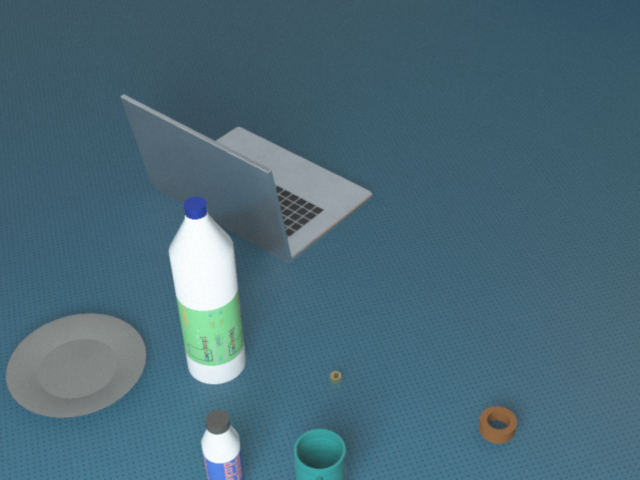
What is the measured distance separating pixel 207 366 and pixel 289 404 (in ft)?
0.435

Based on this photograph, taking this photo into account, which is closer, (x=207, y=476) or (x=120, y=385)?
(x=207, y=476)

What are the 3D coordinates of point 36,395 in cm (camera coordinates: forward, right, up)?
(148.1, -41.7, -22.9)

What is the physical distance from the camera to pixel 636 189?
5.983ft

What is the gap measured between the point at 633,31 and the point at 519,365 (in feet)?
3.473

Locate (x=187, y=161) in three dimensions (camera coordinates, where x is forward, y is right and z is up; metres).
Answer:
(1.696, -0.223, 0.132)

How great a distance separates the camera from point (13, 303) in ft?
5.388

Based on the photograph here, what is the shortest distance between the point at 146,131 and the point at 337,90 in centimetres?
51.3

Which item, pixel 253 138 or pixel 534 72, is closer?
pixel 253 138

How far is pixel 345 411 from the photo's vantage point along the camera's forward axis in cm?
145.7

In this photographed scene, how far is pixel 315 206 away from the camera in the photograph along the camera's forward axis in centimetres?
179.1

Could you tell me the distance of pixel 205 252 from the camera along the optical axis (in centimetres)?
134.5

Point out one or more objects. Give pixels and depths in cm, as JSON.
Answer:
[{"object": "bottle", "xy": [221, 448], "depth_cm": 127.6}, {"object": "plate", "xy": [76, 365], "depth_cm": 153.1}]

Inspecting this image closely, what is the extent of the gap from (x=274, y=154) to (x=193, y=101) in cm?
27.1

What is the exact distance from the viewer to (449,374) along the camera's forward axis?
1504 mm

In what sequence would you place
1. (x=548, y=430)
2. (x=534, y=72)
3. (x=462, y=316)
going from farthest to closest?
(x=534, y=72)
(x=462, y=316)
(x=548, y=430)

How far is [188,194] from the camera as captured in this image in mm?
1781

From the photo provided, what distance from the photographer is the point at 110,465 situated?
1.396 meters
